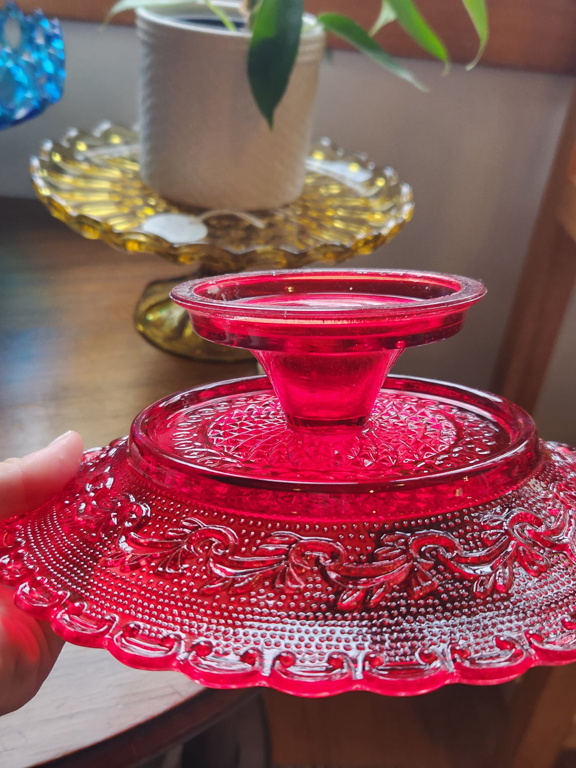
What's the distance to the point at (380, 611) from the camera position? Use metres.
0.378 m
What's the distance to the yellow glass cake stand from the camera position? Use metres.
0.639 m
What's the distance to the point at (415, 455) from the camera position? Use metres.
0.416 m
